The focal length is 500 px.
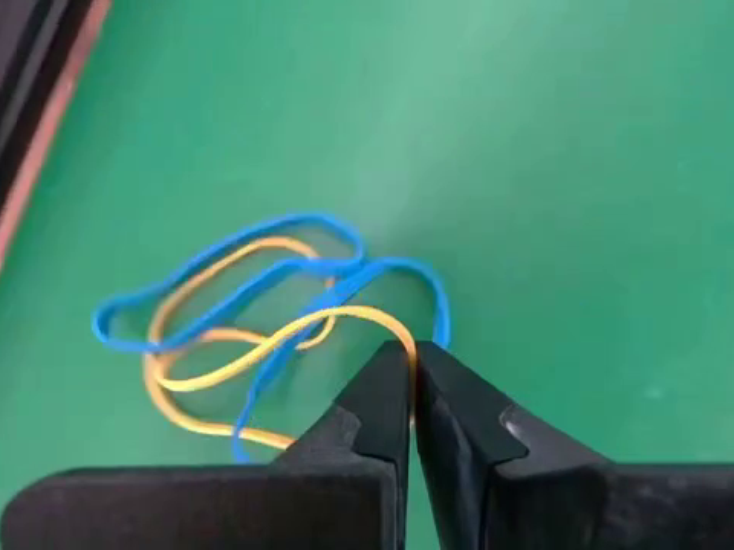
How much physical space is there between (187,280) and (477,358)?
9.1 centimetres

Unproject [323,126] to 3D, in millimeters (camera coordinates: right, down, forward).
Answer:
(-13, -46, 151)

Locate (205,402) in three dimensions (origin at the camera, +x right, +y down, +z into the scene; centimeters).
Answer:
(-4.9, 3.9, 14.9)

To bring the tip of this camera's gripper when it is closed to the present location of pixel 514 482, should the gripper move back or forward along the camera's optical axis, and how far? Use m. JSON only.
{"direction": "back", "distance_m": 0.058}

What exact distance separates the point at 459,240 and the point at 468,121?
0.036 meters

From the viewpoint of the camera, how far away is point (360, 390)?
7.9 cm

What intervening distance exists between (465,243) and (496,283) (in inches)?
0.58

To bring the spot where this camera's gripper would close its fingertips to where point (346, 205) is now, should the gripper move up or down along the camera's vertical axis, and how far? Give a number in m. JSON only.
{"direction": "up", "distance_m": 0.041}

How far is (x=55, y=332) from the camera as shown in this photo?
0.498 ft

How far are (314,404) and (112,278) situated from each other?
0.073 metres

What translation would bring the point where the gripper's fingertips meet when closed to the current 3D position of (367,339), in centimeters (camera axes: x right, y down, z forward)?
(-0.9, -0.1, 3.8)

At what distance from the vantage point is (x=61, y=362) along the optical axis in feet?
0.496

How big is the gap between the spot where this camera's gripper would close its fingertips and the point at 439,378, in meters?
0.025

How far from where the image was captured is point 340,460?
0.058 m

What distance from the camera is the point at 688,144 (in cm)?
14.6

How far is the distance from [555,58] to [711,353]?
3.88 inches

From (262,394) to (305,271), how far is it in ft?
0.129

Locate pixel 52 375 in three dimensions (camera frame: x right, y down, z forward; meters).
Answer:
(-0.097, 0.031, 0.151)

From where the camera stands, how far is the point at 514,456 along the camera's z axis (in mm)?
59

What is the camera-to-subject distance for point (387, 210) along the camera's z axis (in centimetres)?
14.9

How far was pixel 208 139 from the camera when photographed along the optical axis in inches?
6.02

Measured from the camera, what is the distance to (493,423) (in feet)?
0.222
